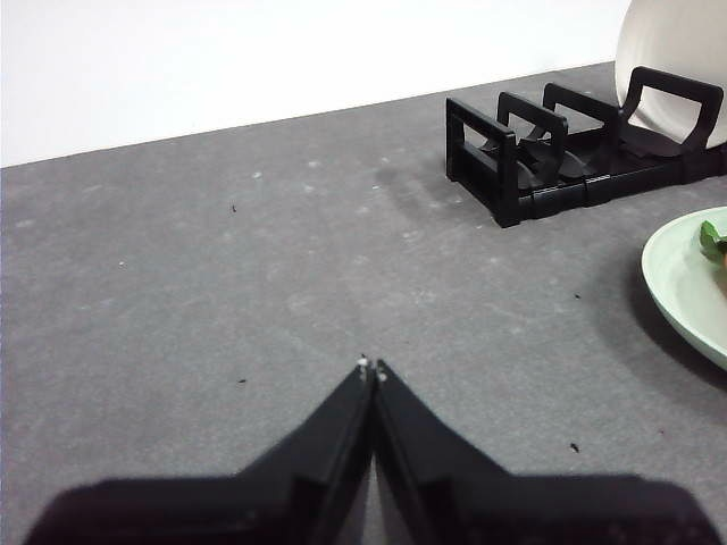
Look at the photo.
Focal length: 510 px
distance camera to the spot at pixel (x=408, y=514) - 3.2 inches.
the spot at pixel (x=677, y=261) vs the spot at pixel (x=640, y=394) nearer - The spot at pixel (x=640, y=394).
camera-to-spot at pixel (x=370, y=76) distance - 30.0 inches.
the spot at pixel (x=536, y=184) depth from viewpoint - 17.1 inches.
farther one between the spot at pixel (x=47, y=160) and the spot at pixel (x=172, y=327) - The spot at pixel (x=47, y=160).
